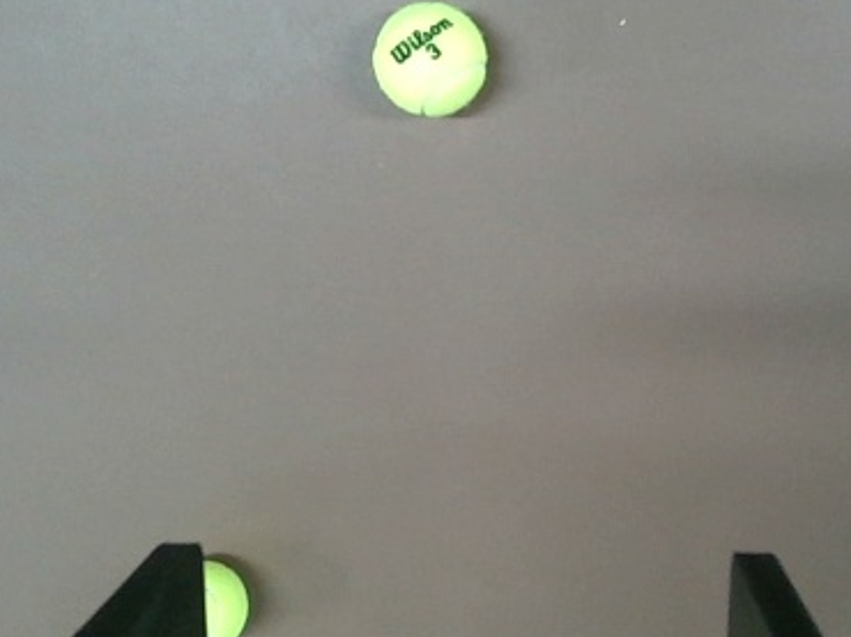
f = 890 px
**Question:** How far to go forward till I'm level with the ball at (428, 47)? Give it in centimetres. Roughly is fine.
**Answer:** I'd say 37 centimetres.

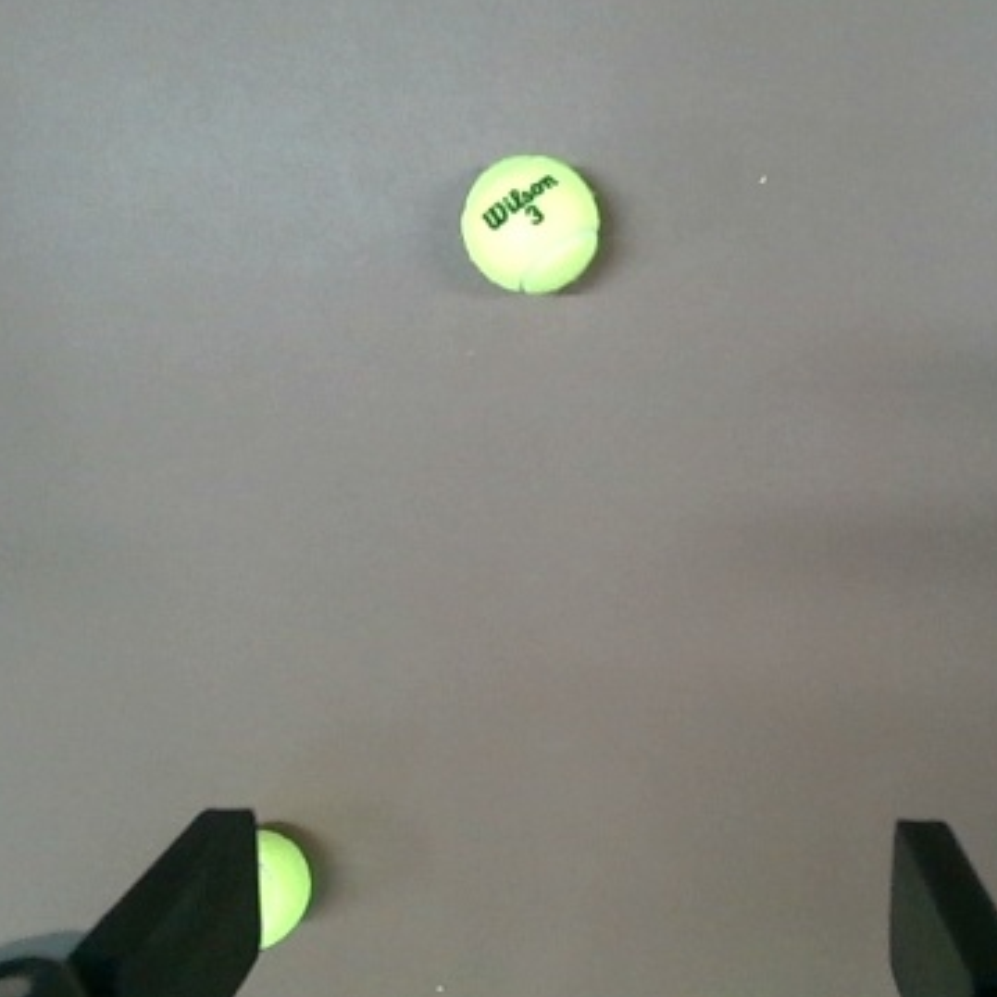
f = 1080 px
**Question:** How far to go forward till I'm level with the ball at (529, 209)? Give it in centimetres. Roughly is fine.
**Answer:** I'd say 37 centimetres.

